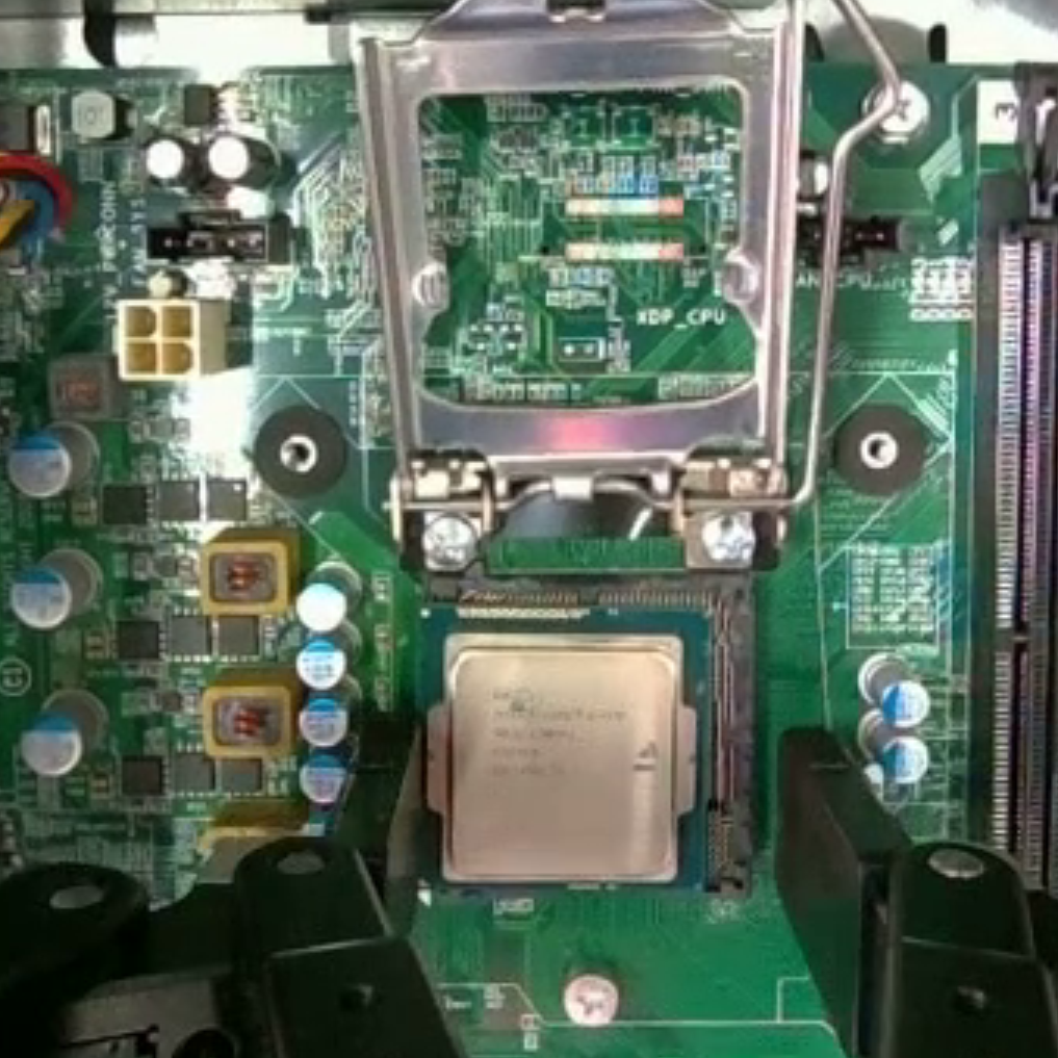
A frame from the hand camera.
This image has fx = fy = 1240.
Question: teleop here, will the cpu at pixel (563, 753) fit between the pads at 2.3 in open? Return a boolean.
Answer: true

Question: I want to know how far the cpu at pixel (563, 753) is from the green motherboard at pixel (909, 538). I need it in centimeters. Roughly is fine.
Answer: 5 cm

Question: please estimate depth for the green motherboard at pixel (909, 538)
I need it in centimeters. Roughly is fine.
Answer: 16 cm

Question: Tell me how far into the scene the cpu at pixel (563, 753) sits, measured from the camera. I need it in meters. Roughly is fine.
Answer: 0.16 m

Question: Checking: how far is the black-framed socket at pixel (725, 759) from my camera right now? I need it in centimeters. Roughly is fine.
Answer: 16 cm

